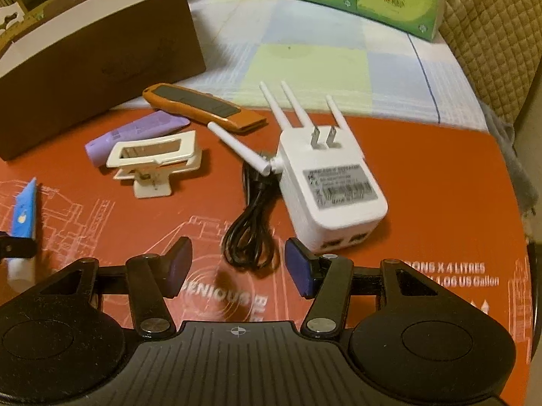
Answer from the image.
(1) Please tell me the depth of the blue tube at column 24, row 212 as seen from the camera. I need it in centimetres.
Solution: 23.7 cm
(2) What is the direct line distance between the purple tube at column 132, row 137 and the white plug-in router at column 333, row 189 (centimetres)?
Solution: 19.9 cm
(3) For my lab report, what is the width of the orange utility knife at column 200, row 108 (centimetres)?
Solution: 3.3 cm
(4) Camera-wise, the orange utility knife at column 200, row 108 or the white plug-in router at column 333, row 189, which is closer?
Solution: The white plug-in router
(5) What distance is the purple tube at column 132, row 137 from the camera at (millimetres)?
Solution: 270 mm
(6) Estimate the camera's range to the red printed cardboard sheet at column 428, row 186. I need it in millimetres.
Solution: 200 mm
